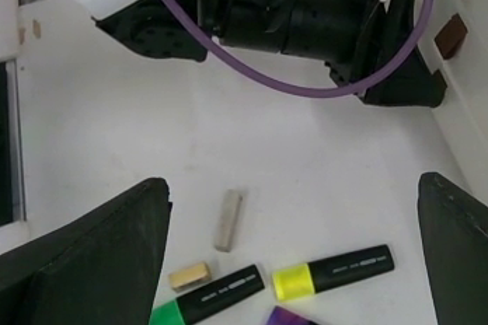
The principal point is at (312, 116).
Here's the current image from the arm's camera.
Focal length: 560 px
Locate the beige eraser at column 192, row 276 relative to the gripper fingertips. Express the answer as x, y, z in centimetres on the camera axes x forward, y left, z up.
(32.1, 9.7, -11.7)
